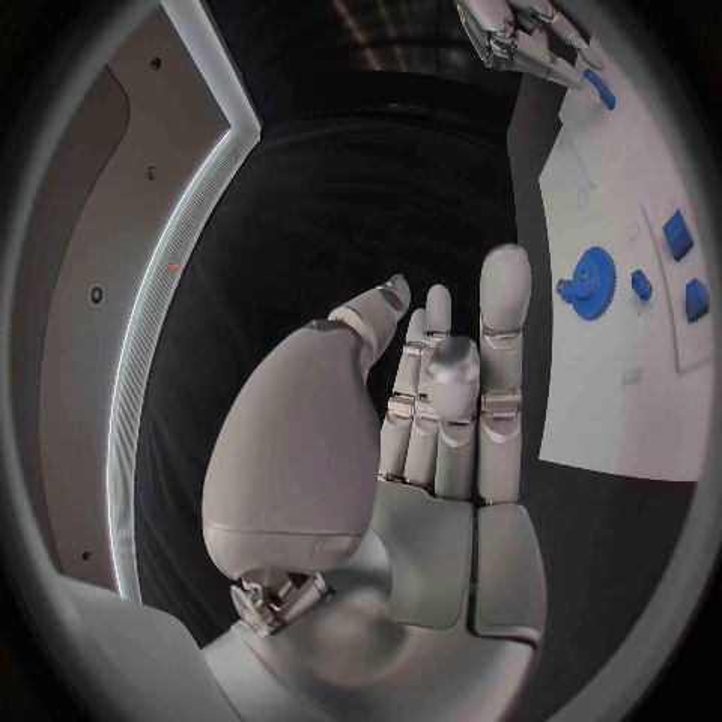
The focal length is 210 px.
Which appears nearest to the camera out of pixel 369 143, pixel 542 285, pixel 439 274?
pixel 542 285

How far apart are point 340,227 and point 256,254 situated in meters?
0.394

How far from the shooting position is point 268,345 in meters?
0.648

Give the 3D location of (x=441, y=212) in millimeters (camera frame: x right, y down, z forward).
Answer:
(251, -385, 563)

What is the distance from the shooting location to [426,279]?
1.759 feet

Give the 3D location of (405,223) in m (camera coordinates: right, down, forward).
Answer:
(0.135, -0.357, 0.591)

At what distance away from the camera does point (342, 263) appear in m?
0.626

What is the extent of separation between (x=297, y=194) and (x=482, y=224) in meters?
0.762

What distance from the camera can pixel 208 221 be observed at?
1.025 m

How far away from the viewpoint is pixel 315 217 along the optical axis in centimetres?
70.8

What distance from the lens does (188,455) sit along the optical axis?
0.685 m

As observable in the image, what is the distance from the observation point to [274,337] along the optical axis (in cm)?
64.6

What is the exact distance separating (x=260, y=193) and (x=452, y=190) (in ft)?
3.104

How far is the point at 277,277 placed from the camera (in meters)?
0.696

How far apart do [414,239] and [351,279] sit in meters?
0.218

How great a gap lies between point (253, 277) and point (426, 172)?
2.471ft

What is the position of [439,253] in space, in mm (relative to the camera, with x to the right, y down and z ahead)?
(223, -253, 538)

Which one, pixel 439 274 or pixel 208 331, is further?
pixel 208 331

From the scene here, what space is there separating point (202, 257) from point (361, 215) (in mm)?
1002

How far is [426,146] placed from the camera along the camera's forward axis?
25.17 inches

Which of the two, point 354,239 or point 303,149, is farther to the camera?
point 303,149

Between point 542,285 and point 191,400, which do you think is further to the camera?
point 191,400

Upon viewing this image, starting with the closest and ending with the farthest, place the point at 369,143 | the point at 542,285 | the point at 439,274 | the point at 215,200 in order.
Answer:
the point at 542,285
the point at 439,274
the point at 369,143
the point at 215,200
